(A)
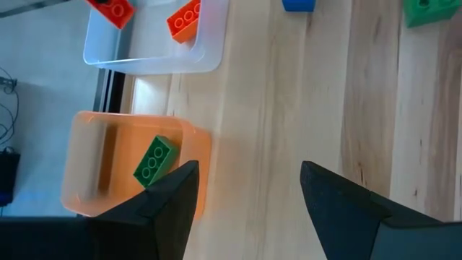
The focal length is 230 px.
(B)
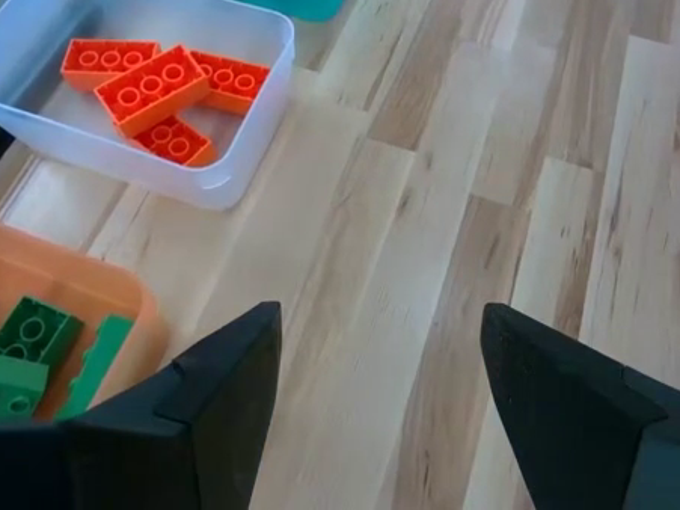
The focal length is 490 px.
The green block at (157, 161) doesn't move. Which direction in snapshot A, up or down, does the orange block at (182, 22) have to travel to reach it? Down.
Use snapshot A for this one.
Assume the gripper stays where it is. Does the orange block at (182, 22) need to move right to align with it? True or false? True.
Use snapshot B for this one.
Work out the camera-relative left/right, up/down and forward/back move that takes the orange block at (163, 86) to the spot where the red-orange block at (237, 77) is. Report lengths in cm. 4.4 cm right, 1.2 cm up, 1.9 cm forward.
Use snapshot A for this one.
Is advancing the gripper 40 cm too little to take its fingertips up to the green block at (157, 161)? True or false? False.
